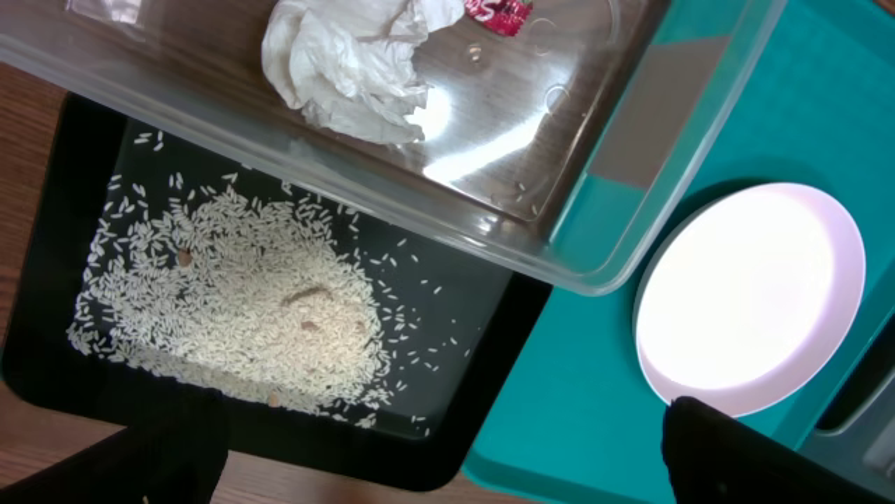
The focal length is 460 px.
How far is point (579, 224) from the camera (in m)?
0.276
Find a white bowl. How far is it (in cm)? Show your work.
Pixel: (750, 293)
Endpoints: (643, 370), (856, 228)
Span in the image = √((856 - 643)² + (370 - 228)²) = 256 px
Actual span ≈ 18.7 cm
Depth = focal length · actual span / span in the image = 460 · 18.7 / 256 = 33.6 cm
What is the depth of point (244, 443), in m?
0.290
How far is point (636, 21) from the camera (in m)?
0.282
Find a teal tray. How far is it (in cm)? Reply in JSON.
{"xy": [567, 443], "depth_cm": 36.6}
